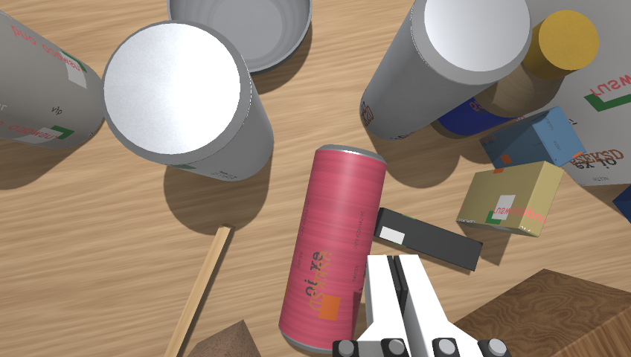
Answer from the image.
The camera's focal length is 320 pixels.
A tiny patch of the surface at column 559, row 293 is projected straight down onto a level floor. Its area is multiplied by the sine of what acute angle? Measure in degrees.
0 deg
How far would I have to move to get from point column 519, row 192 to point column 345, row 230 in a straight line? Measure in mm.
110 mm
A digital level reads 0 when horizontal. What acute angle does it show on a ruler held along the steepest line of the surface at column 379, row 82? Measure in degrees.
90 deg
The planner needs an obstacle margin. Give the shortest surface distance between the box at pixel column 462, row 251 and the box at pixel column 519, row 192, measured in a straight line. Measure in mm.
9 mm
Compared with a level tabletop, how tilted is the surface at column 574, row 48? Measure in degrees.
0 deg
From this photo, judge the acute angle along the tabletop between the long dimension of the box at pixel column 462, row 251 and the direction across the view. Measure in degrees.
20 deg
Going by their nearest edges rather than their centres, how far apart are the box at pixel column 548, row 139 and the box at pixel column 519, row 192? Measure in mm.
9 mm
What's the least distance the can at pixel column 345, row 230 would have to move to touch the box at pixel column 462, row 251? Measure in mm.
6 mm
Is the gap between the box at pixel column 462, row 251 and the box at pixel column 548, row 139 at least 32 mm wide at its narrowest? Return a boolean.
true
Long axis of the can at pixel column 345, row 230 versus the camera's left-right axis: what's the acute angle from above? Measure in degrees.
78 deg
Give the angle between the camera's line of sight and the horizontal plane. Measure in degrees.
85 deg
